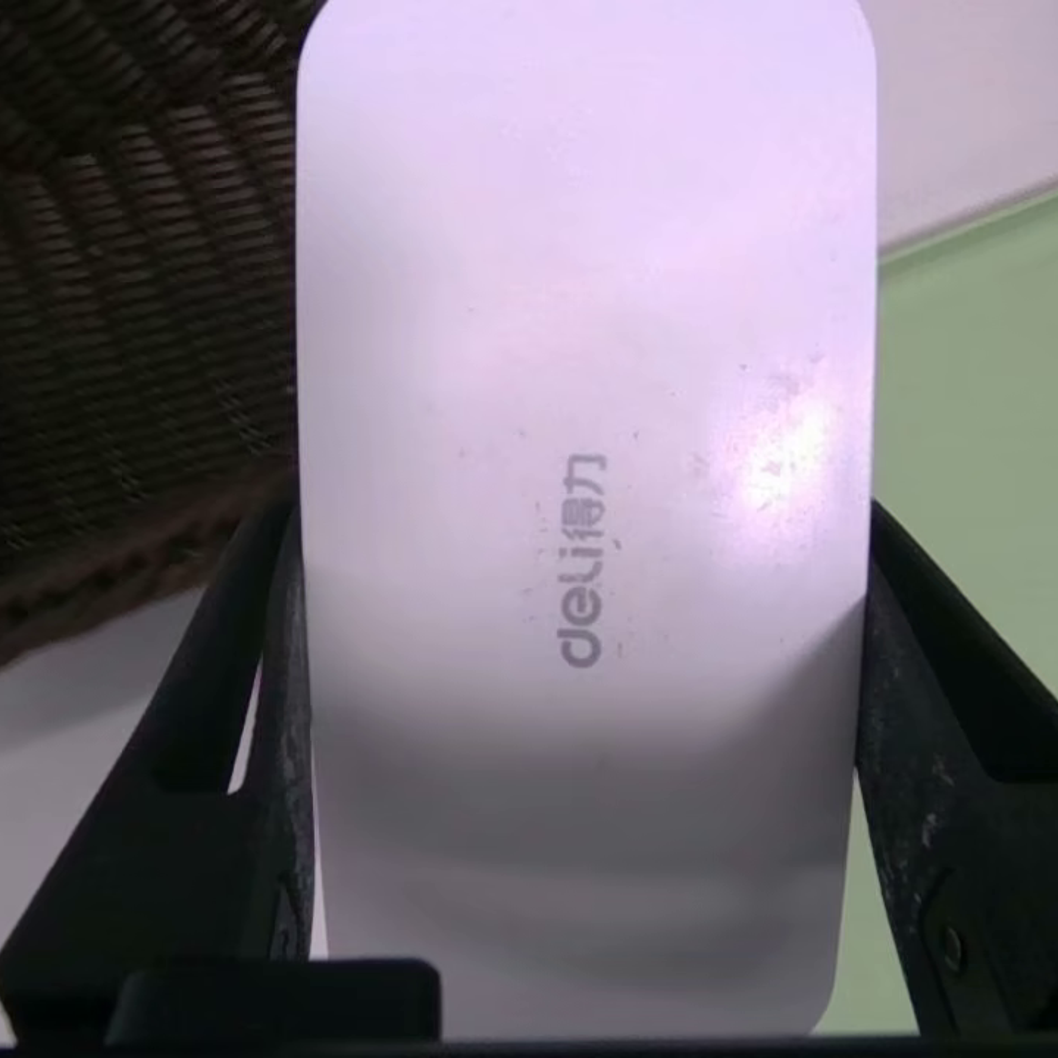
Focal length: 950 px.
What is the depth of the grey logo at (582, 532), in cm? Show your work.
Actual size ≈ 2.5 cm
Edge pixels: (578, 668), (585, 455)
Size in the image = √((585 - 578)² + (668 - 455)²) = 213 px
Depth = focal length · actual size / size in the image = 950 · 2.5 / 213 = 11.2 cm
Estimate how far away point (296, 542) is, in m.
0.116
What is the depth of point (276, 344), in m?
0.311
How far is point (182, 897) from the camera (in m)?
0.074
